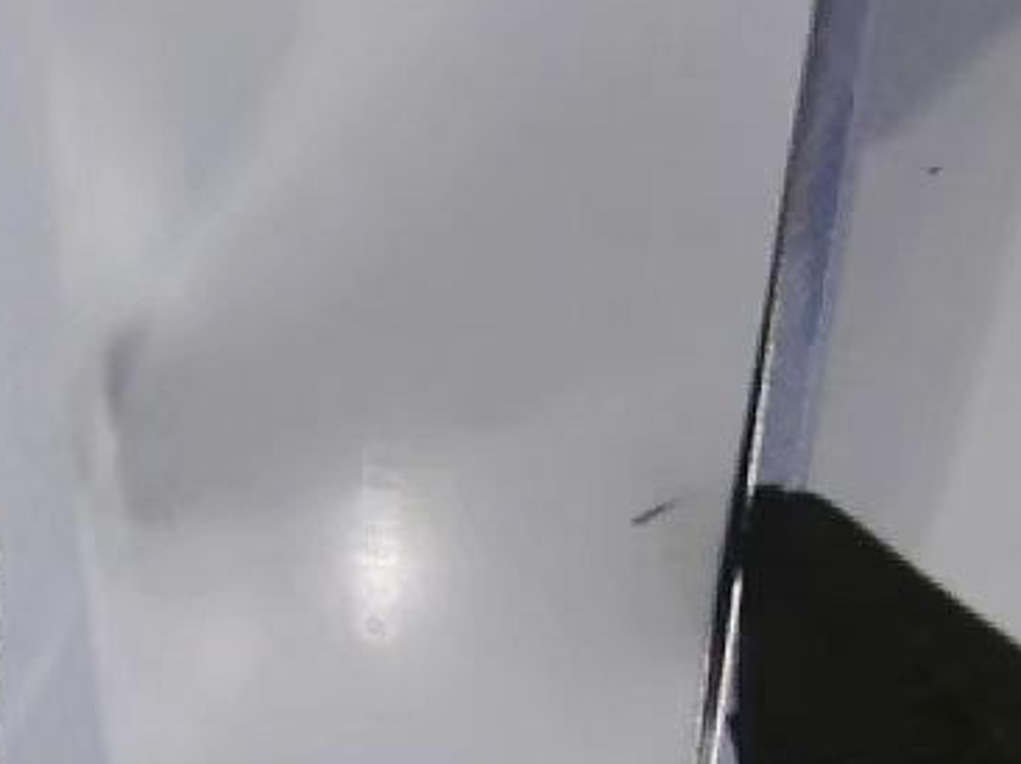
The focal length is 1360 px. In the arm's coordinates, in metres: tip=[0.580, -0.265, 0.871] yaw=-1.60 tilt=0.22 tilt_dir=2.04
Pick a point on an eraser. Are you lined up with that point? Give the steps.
Eraser: pixel (417, 319)
Going straight down, the gripper lands at: (371, 522)
Offset right in the image ≈ 0.003 m
Offset up in the image ≈ 0.022 m
Image right, in the arm's axes = (cos(yaw), sin(yaw)) = (cos(-1.60), sin(-1.60)) = (-0.029, -1.000)
Image up, in the arm's axes = (-sin(yaw), cos(yaw)) = (1.000, -0.029)
Move = offset right × image right + offset up × image up = 0.003 × (-0.029, -1.000) + 0.022 × (1.000, -0.029) = (0.022, -0.004) m
Goal = tip + move = (0.580, -0.265) + (0.022, -0.004) = (0.602, -0.269) m
Distance to move = √(0.022² + (-0.004)²) = 0.022 m
Lined up (within 0.02 m)? 0.022 ≥ 0.02, so no
